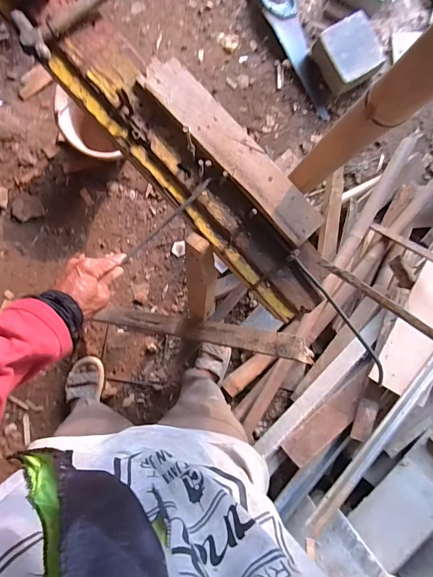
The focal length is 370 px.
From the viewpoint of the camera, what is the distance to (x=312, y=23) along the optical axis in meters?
1.476

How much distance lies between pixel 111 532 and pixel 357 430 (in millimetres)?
1256

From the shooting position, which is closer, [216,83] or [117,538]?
[117,538]

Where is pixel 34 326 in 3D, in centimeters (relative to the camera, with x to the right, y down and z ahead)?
(-20.0, 4.2, 40.1)

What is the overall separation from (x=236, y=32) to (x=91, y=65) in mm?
1179

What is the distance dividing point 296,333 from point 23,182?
111.4cm

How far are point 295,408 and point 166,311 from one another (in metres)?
0.577

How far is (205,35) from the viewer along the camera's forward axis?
1.425 meters

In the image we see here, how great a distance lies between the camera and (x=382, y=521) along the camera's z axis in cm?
118.3

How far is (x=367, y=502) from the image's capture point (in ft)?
4.060

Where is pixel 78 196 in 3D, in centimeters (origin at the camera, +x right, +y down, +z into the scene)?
(-51.2, -34.2, 135.1)

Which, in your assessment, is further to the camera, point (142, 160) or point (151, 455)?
point (142, 160)

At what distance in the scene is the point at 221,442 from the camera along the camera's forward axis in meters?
0.543

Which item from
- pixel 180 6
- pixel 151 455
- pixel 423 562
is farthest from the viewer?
pixel 180 6

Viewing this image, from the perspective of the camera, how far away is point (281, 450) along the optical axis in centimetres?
122.7

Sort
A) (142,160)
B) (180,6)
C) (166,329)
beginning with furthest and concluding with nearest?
(180,6) → (166,329) → (142,160)

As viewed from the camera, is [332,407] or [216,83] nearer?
[332,407]

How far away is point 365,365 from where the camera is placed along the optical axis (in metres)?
1.222

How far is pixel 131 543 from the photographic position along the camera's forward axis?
0.105 metres

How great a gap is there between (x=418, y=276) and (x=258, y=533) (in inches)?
47.09

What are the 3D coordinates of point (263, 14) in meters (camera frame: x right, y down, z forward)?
(0.188, -1.088, 1.448)

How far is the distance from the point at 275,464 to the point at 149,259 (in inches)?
33.17

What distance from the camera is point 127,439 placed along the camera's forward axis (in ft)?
1.550
